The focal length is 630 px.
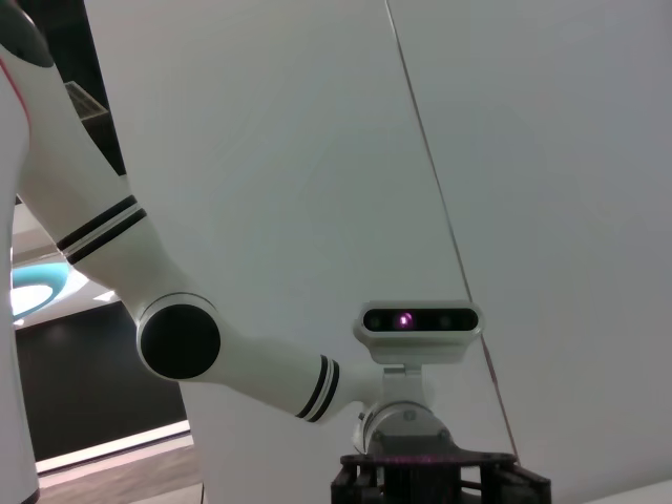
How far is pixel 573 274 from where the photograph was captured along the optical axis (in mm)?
805

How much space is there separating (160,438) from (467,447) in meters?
2.72

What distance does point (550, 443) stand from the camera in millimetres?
791

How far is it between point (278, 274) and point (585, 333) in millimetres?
391

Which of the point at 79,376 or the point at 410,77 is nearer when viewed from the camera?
the point at 410,77

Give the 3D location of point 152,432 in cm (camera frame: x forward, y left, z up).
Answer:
(317.9, 94.5, -88.7)

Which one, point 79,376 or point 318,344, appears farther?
point 79,376

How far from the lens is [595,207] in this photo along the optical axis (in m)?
0.81

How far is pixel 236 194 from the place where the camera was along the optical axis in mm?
802

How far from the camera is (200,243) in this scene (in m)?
0.80

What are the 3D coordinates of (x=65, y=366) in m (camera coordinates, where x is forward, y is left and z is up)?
(3.204, 1.386, -0.567)

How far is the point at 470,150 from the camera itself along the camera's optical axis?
807 mm

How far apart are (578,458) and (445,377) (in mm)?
187

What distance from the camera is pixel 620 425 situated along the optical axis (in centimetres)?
79.2

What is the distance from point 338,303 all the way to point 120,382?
105.34 inches

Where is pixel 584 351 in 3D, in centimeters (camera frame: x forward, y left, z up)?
(80.0, -30.1, -12.2)

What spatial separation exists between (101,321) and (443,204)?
2738 mm

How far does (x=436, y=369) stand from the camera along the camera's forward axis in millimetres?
797

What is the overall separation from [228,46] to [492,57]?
334 mm

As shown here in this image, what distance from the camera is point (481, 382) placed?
2.616 ft
